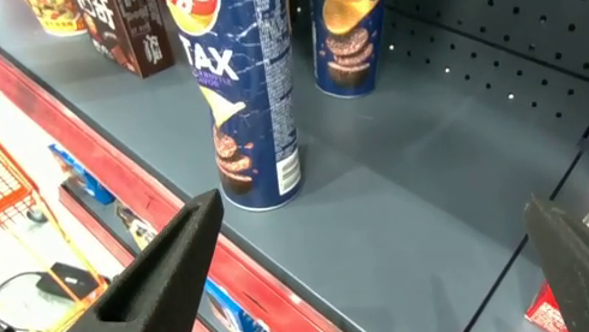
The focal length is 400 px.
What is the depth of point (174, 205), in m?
0.310
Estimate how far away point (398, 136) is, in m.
0.377
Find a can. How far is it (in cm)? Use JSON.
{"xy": [345, 18], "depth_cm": 35.8}
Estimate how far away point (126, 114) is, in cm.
37.9
